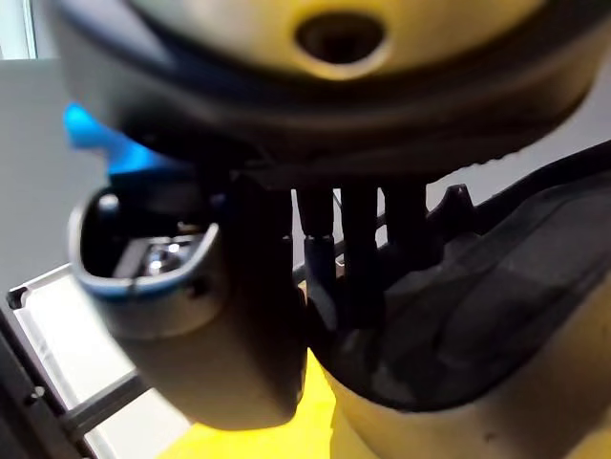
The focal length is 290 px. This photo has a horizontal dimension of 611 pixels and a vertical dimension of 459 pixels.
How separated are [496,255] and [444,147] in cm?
8.1

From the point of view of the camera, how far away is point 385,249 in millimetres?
120

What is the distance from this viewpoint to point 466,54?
0.045 m

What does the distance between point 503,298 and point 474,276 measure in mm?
15

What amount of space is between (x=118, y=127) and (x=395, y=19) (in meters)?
0.051

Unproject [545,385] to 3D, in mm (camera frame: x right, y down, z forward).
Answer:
(61, 39, 75)

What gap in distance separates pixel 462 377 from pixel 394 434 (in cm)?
2.7

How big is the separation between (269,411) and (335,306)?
39mm

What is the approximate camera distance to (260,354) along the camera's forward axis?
0.069 meters

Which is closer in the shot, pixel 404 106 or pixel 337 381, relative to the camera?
pixel 404 106

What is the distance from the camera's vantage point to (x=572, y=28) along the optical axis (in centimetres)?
4.1

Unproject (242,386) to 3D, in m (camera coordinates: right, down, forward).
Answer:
(-0.017, 0.038, 0.071)

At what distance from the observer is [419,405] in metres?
0.077

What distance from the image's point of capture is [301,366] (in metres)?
0.090

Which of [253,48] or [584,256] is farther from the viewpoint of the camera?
[584,256]

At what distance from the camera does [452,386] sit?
0.077m

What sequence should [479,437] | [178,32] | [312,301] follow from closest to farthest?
[178,32] → [479,437] → [312,301]

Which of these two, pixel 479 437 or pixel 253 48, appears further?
pixel 479 437

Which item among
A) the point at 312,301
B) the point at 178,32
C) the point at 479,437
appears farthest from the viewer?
the point at 312,301

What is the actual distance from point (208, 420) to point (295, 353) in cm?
2.9

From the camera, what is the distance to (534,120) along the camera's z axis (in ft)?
0.197

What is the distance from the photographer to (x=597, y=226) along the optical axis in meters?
0.103

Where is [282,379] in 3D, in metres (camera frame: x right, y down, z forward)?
(-0.008, 0.039, 0.078)
